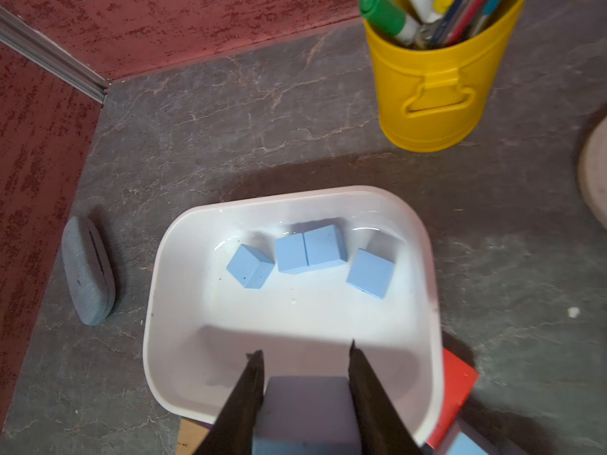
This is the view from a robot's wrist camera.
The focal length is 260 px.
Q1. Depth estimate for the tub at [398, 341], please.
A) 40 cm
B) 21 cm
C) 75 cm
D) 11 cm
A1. B

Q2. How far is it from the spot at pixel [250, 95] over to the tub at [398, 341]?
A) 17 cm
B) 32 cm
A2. B

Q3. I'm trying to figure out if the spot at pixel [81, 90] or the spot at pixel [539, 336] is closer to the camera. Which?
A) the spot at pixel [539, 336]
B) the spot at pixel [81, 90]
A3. A

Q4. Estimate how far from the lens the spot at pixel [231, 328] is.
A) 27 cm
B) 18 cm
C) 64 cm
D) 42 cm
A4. A

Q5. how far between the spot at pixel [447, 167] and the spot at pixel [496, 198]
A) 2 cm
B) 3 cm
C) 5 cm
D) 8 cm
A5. C

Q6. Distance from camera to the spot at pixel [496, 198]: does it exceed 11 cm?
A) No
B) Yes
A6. B

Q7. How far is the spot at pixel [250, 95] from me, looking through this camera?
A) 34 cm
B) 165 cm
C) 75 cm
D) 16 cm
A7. A

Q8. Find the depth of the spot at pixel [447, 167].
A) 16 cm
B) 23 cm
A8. B

